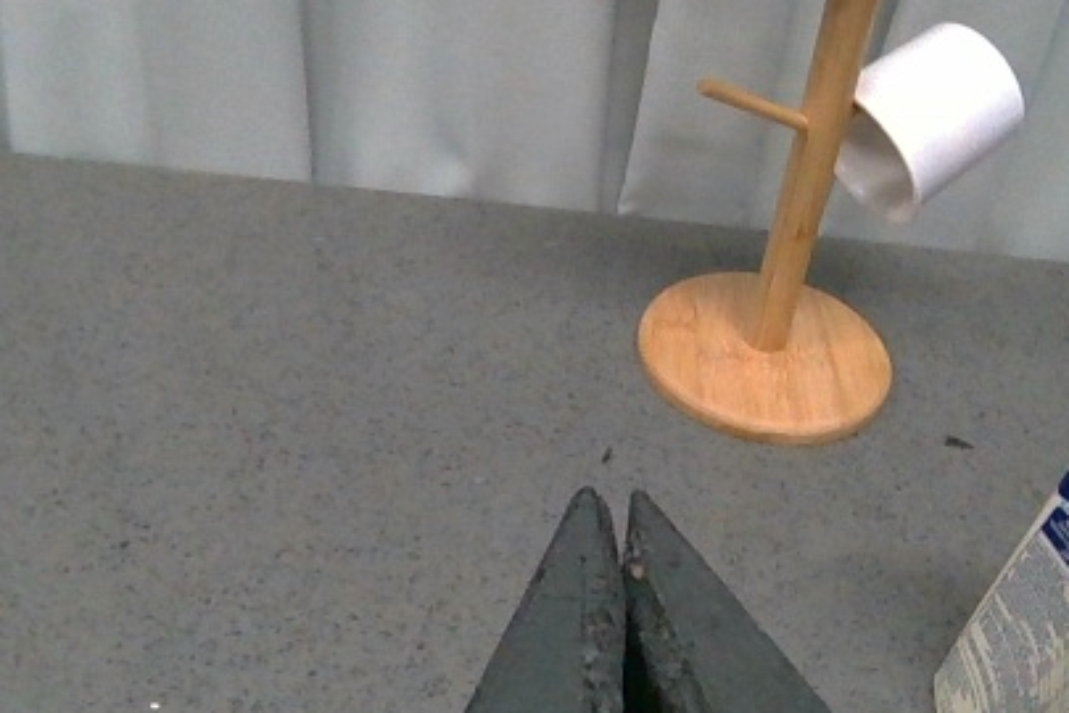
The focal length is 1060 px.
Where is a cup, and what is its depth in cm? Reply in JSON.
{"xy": [938, 101], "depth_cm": 45.8}
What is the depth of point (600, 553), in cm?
8.7
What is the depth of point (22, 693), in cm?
37.4
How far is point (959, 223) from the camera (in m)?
0.654
